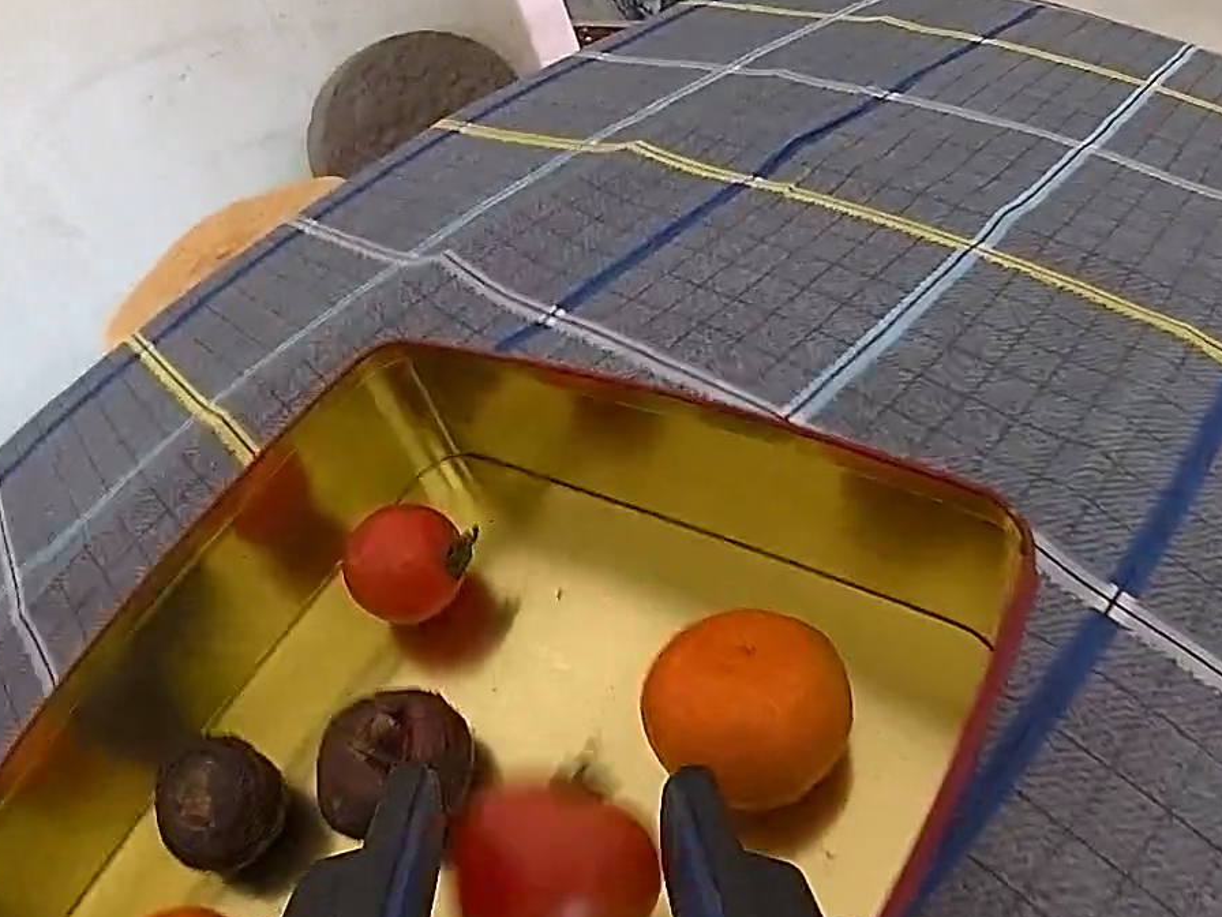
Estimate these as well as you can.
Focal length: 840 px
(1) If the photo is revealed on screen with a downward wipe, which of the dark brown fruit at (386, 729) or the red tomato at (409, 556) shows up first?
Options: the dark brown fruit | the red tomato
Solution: the red tomato
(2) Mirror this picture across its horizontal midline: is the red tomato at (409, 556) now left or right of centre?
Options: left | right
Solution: left
